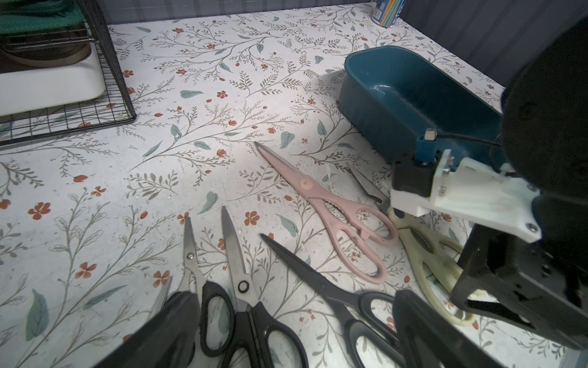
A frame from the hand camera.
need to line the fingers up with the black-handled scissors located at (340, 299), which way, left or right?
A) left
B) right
B
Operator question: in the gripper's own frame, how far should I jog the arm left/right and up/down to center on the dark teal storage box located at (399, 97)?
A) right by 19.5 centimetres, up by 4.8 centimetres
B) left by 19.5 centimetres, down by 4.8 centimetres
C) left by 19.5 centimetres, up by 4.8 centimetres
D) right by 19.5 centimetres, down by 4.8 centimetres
A
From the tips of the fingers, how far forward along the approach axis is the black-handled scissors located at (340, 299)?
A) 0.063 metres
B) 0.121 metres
A
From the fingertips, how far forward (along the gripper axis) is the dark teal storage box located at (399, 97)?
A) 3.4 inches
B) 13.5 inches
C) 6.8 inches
B
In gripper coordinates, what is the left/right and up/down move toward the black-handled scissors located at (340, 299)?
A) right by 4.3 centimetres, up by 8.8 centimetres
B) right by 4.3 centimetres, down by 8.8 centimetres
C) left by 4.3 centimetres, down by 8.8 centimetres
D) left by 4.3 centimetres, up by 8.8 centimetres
B
